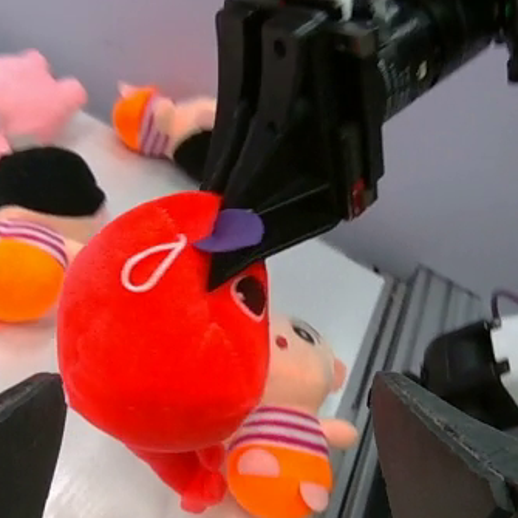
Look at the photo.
The forward offset of the red monster at 163,357 from the gripper's fingertips along the tool axis is 0.064 meters.
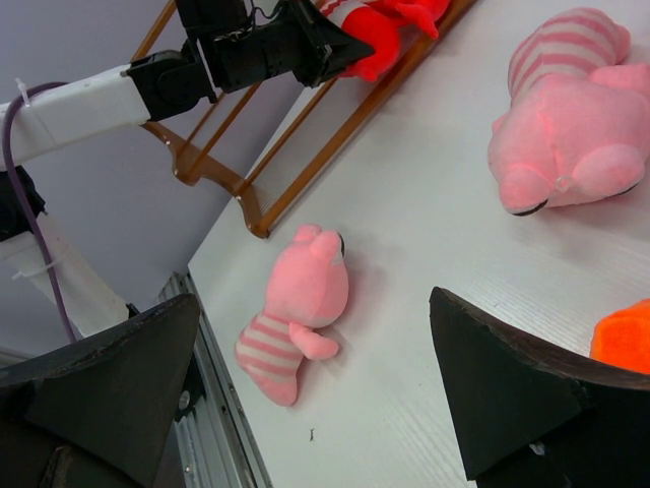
The forward offset of the pink pig at 570,144 from the gripper's fingertips along the tool axis is 0.144 meters.
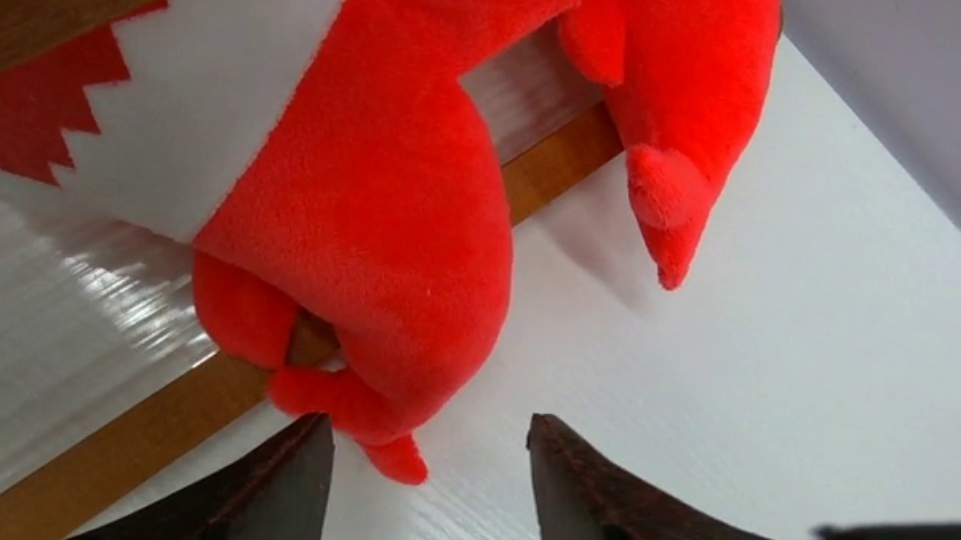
The forward offset of the red monster at 277,119 from the gripper's fingertips along the tool axis is 0.041 meters.
